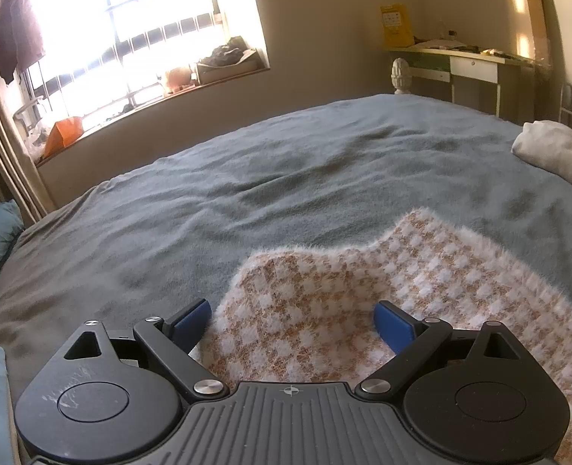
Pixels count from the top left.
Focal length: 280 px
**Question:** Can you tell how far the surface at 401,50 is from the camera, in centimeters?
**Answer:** 124.4 centimeters.

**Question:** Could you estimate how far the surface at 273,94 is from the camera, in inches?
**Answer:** 54.2 inches.

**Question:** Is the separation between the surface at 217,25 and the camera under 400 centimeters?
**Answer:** Yes.

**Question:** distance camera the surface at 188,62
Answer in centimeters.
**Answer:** 168.0 centimeters.

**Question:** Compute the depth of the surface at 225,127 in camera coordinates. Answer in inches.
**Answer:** 54.2 inches.

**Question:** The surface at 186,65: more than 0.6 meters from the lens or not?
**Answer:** Yes.

